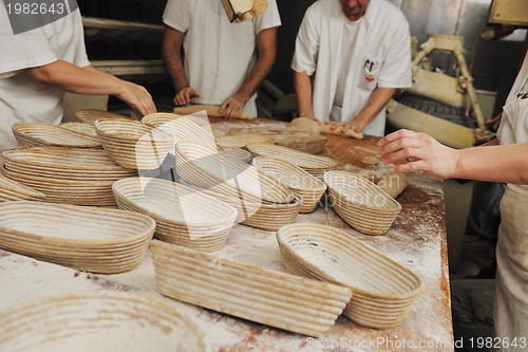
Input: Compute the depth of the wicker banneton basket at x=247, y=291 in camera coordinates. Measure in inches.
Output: 43
